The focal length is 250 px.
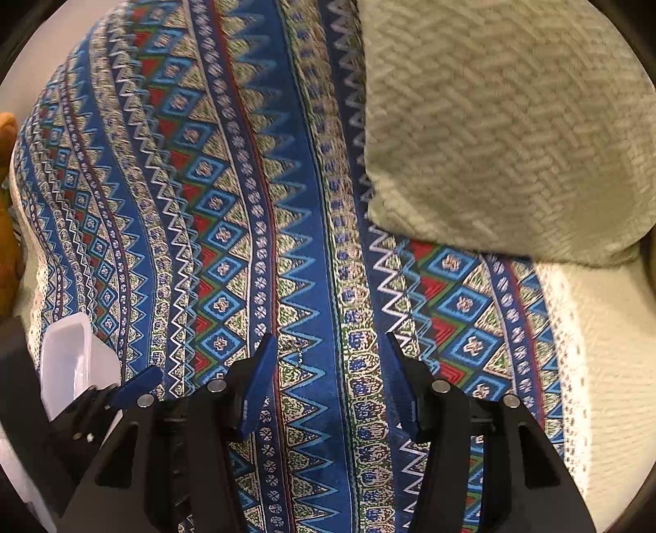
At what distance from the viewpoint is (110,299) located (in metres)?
0.253

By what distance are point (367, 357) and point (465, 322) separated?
8.1 centimetres

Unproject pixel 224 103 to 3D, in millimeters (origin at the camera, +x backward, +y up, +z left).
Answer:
(-171, 148, 89)

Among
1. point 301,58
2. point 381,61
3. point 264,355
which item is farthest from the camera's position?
point 301,58

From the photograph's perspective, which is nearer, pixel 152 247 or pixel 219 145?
pixel 219 145

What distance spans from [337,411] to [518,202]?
199mm

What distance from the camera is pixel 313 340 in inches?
7.59

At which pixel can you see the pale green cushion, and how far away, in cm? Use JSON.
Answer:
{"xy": [504, 135], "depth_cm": 10.7}

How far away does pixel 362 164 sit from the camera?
0.215 meters

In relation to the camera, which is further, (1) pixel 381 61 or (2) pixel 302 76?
(2) pixel 302 76

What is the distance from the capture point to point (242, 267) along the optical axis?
234 mm

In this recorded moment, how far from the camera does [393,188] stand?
19.1 centimetres

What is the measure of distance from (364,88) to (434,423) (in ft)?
0.737

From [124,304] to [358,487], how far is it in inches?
12.99

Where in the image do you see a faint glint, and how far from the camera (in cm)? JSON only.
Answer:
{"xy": [297, 354], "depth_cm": 19.0}

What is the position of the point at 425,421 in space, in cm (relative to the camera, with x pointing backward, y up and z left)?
(-6.3, -4.5, -3.0)

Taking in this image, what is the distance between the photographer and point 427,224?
19.3 centimetres

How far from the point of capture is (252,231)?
0.244 meters

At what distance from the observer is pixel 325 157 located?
212 millimetres
